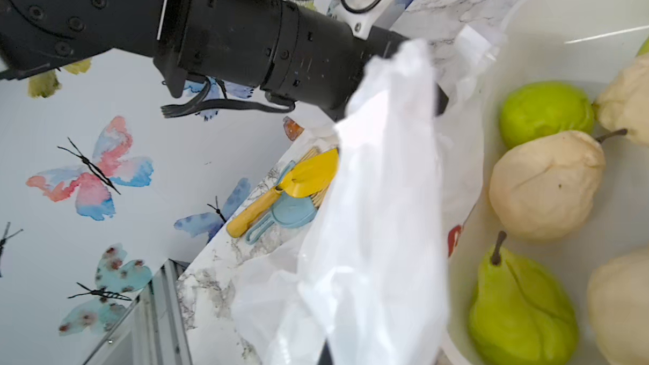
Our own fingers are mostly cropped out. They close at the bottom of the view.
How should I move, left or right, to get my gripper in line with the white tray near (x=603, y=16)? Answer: My answer: right.
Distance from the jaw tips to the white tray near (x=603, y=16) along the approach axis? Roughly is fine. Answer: 31 cm along the approach axis.
